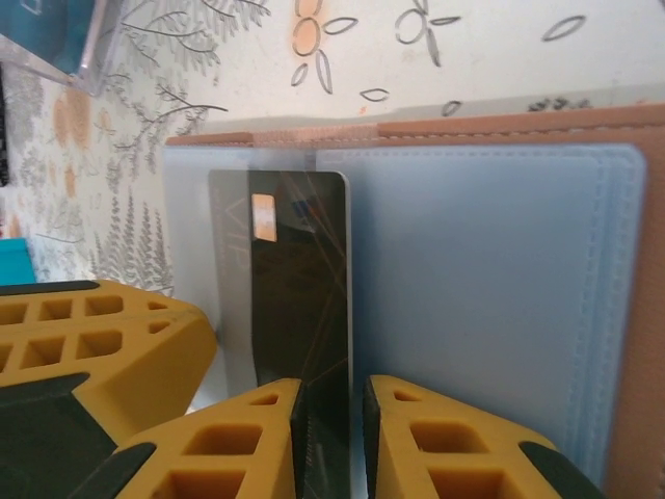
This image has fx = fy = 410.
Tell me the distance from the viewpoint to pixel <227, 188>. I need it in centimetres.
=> 11 centimetres
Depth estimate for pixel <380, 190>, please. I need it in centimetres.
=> 9 centimetres
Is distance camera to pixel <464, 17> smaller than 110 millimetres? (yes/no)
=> Yes
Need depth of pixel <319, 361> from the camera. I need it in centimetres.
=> 9 centimetres
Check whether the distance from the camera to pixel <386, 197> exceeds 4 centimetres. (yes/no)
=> Yes
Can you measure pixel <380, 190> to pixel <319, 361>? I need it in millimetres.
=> 41 millimetres
